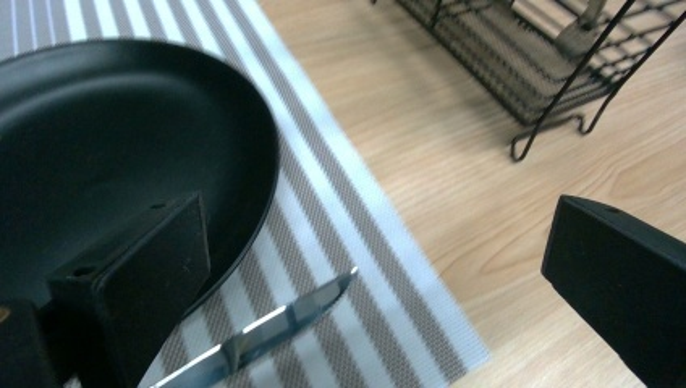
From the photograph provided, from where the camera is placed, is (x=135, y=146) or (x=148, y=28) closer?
(x=135, y=146)

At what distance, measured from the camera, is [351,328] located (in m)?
0.172

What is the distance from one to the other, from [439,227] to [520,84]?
0.143m

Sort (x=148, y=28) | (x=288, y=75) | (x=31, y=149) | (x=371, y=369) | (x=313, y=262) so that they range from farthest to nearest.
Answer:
(x=148, y=28)
(x=288, y=75)
(x=31, y=149)
(x=313, y=262)
(x=371, y=369)

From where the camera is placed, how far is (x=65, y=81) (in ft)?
0.749

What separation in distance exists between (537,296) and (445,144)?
10.7 cm

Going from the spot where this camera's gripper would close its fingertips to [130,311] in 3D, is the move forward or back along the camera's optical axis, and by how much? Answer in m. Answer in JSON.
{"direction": "back", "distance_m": 0.054}

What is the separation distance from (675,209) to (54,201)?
0.369 m

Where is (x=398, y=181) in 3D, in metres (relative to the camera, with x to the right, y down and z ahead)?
(0.035, -0.008, 0.219)

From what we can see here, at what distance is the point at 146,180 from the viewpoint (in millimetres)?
204

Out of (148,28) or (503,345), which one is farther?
(148,28)

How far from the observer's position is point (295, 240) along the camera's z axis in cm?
19.5

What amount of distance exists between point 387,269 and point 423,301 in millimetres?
24

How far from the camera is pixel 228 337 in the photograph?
0.167 m

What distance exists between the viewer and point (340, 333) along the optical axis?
0.170 meters

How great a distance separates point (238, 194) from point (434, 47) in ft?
0.673

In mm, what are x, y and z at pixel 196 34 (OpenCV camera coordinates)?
(-119, -130, 284)

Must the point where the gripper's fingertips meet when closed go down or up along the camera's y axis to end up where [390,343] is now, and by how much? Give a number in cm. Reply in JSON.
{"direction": "down", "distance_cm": 6.5}

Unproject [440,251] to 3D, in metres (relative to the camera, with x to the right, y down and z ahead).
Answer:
(0.054, 0.032, 0.196)

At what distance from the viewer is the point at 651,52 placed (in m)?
0.194

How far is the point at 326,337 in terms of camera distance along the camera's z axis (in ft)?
0.555

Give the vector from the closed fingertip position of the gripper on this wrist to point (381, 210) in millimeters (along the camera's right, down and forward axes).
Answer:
(13, 2, 93)

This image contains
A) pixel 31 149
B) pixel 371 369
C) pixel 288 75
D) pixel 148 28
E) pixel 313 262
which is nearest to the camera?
pixel 371 369

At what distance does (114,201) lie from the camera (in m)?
0.197

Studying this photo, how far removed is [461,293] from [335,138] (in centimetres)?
12.3

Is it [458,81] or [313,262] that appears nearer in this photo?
[313,262]

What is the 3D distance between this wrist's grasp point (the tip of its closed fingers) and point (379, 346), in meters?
0.086
